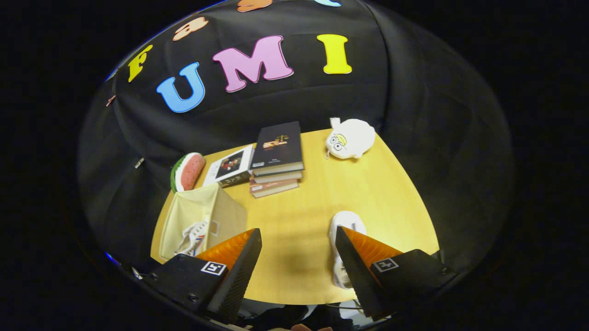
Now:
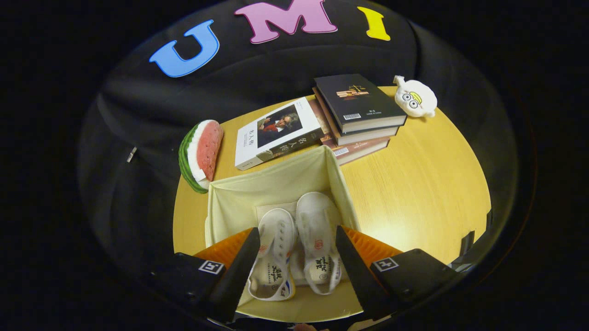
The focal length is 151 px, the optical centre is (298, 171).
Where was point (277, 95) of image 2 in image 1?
[247, 137]
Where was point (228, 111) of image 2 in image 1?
[212, 146]
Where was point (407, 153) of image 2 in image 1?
[316, 192]
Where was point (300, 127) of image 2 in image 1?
[238, 168]
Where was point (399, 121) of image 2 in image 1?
[298, 166]
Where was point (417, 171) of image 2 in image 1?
[319, 207]
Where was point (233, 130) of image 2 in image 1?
[210, 163]
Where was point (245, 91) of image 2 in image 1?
[223, 133]
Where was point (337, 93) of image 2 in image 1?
[264, 143]
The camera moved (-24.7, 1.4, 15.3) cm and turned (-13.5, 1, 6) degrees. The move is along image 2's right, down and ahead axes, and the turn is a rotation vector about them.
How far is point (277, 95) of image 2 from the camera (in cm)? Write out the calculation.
Same point in image 1: (247, 137)
Lens distortion: too large to triangulate
Depth by eye ≈ 59.0 cm
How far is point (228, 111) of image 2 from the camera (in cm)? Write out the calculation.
Same point in image 1: (212, 146)
Lens distortion: too large to triangulate
Depth by eye ≈ 59.5 cm
